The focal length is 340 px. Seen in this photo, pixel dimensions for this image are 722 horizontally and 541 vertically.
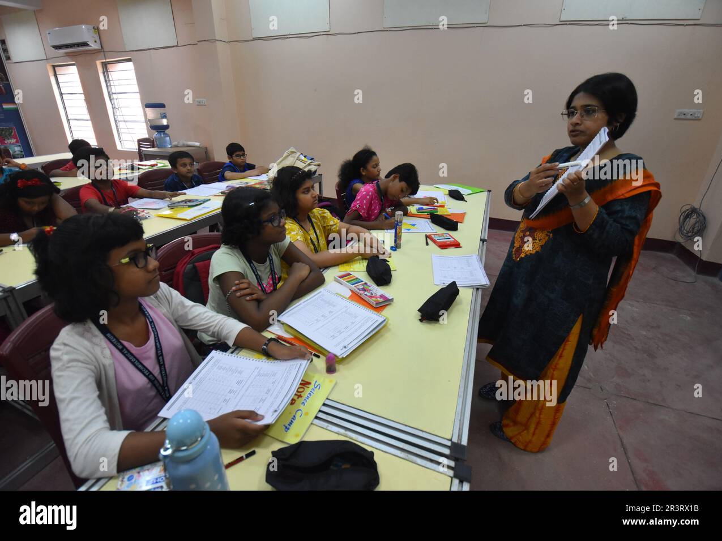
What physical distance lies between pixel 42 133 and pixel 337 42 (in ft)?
23.9

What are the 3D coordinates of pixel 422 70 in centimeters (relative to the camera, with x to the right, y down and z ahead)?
(76, -246, 416)

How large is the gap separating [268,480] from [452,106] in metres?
4.45

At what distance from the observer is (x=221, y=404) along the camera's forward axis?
845mm

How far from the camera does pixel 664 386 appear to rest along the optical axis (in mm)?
2058

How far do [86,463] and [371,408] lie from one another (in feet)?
2.07

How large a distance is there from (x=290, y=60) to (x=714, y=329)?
18.0 ft

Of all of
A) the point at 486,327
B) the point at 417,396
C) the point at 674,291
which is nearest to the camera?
the point at 417,396

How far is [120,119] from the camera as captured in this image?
6.48 metres

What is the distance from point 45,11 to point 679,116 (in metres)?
10.1

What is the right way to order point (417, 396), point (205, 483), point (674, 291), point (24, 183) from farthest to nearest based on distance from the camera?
1. point (674, 291)
2. point (24, 183)
3. point (417, 396)
4. point (205, 483)

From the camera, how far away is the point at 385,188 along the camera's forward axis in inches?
98.9

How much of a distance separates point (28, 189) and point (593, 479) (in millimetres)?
3413

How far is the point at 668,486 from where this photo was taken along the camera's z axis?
1.51 m

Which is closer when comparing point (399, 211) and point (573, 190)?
point (573, 190)

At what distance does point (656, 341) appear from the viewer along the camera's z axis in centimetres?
245

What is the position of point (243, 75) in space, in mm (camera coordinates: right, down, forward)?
(-1796, -2973, 5133)

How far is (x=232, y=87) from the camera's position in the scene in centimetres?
519

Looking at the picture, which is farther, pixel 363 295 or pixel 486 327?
pixel 486 327

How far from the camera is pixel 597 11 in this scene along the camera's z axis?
338 cm

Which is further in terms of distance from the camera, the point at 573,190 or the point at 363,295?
the point at 363,295

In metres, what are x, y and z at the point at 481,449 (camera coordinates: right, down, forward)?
(0.59, 0.88, 1.67)

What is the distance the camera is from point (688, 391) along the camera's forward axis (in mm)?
2028
